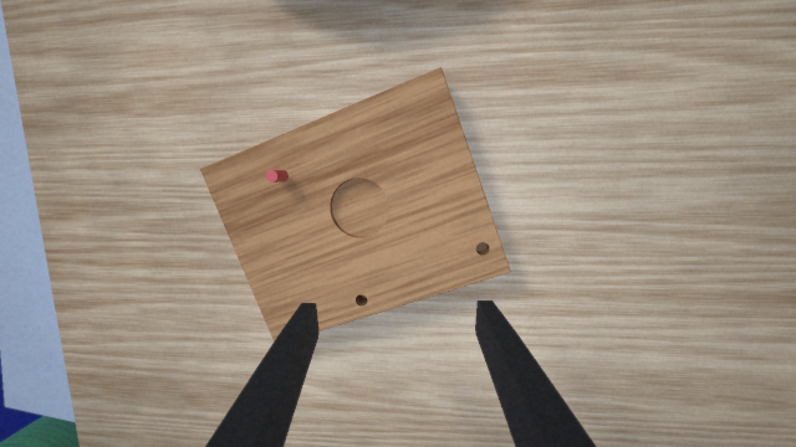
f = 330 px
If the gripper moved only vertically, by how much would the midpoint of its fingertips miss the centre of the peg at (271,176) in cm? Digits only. 8
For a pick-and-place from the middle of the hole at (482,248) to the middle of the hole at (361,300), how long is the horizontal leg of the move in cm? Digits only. 6
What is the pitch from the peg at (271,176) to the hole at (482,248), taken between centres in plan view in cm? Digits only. 10
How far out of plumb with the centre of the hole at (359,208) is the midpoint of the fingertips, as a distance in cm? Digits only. 4
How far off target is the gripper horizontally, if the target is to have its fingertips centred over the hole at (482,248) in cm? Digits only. 4
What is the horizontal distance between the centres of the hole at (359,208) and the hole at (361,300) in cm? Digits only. 5
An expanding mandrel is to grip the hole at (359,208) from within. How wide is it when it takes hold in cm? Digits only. 3
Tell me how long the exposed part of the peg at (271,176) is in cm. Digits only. 1
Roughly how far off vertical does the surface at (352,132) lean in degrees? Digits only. 90
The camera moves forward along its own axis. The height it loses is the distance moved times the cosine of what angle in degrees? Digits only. 11
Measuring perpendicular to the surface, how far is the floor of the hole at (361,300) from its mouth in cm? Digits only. 1
